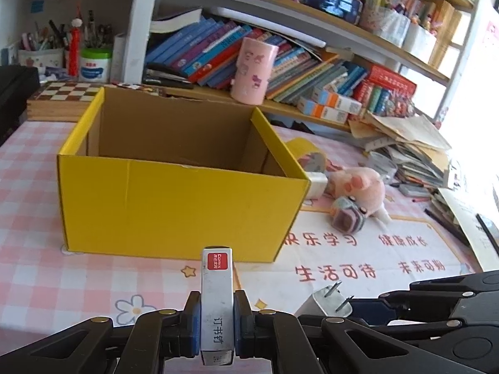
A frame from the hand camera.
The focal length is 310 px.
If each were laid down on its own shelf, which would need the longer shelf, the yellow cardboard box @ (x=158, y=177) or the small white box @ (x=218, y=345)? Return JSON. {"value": "the yellow cardboard box"}
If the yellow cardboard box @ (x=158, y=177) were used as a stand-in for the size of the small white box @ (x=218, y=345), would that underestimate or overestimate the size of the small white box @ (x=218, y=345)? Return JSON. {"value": "overestimate"}
